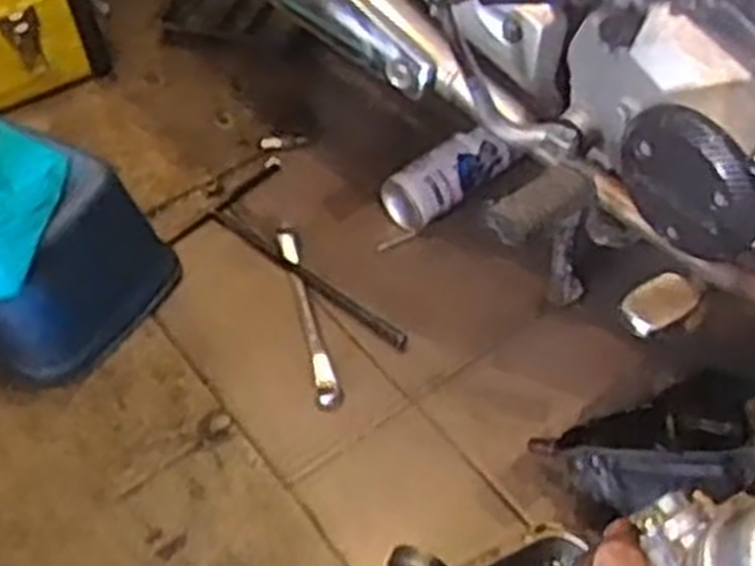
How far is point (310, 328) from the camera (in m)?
1.106
